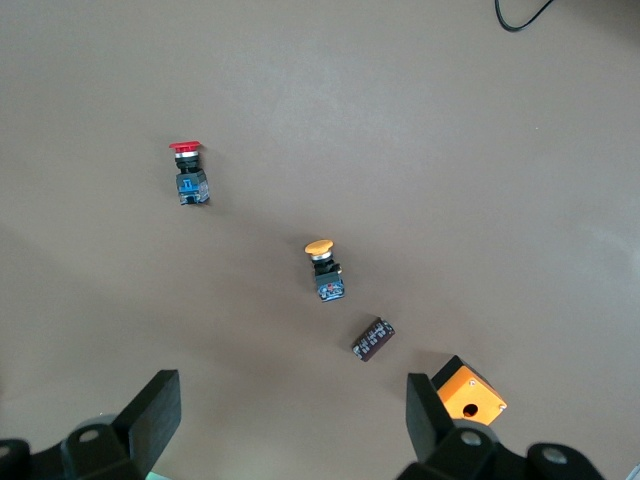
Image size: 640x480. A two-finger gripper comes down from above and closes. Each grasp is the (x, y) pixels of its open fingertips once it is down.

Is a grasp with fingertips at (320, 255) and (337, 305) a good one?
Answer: No

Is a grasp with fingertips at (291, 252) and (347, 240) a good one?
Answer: Yes

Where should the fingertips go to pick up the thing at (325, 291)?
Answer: [[307, 273], [346, 262]]

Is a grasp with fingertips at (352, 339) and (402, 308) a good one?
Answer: No

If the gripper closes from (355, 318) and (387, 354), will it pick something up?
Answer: Yes

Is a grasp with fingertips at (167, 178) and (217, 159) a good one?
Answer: Yes

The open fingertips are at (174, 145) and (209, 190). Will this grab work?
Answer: No

